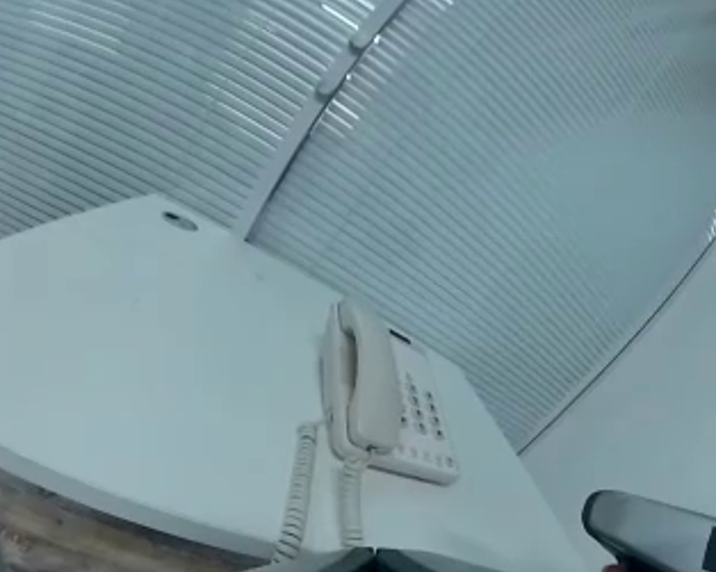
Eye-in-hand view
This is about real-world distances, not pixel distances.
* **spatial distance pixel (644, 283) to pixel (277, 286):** 1006 millimeters
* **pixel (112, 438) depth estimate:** 174 millimeters
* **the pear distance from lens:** can't see any pear
